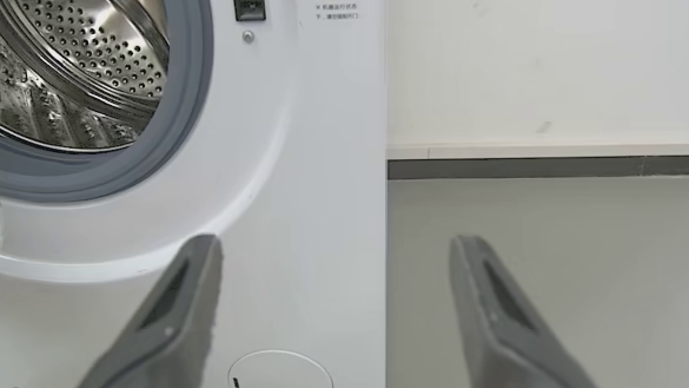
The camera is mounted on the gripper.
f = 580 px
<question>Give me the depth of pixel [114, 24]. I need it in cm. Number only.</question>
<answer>83.2</answer>
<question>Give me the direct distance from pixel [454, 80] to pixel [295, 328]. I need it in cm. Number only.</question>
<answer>63.4</answer>
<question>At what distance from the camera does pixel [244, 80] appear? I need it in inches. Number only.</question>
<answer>18.2</answer>
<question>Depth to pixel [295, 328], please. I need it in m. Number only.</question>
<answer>0.576</answer>
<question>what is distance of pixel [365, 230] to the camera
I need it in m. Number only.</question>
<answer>0.508</answer>
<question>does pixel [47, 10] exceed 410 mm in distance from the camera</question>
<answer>Yep.</answer>
